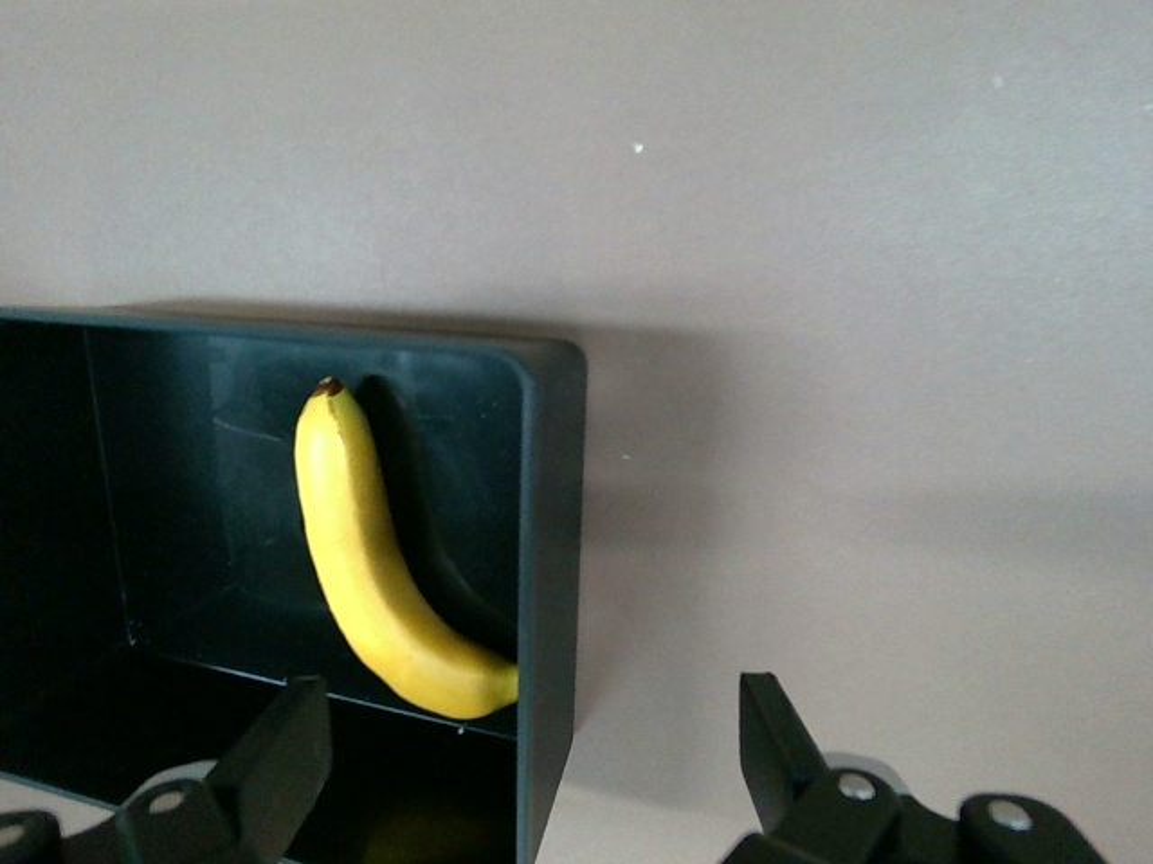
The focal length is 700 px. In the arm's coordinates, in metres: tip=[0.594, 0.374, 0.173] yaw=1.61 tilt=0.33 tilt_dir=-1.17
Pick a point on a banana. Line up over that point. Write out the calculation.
Banana: at (451, 675)
Where the gripper would land: (666, 482)
Offset right in the picture ≈ -0.097 m
Offset up in the picture ≈ -0.094 m
Picture right, in the arm's axes = (cos(yaw), sin(yaw)) = (cos(1.61), sin(1.61)) = (-0.039, 0.999)
Picture up, in the arm's axes = (-sin(yaw), cos(yaw)) = (-0.999, -0.039)
Move = offset right × picture right + offset up × picture up = -0.097 × (-0.039, 0.999) + (-0.094) × (-0.999, -0.039) = (0.098, -0.093) m
Target = tip + move = (0.594, 0.374) + (0.098, -0.093) = (0.692, 0.281) m
Distance to move = √(0.098² + (-0.093)²) = 0.135 m
Lined up before moving (within 0.02 m)? 0.135 ≥ 0.02, so no
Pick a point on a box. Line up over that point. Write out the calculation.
Box: at (163, 602)
Where the gripper would land: (666, 482)
Offset right in the picture ≈ -0.307 m
Offset up in the picture ≈ -0.099 m
Picture right, in the arm's axes = (cos(yaw), sin(yaw)) = (cos(1.61), sin(1.61)) = (-0.039, 0.999)
Picture up, in the arm's axes = (-sin(yaw), cos(yaw)) = (-0.999, -0.039)
Move = offset right × picture right + offset up × picture up = -0.307 × (-0.039, 0.999) + (-0.099) × (-0.999, -0.039) = (0.111, -0.303) m
Target = tip + move = (0.594, 0.374) + (0.111, -0.303) = (0.705, 0.071) m
Distance to move = √(0.111² + (-0.303)²) = 0.323 m
Lined up before moving (within 0.02 m)? 0.323 ≥ 0.02, so no
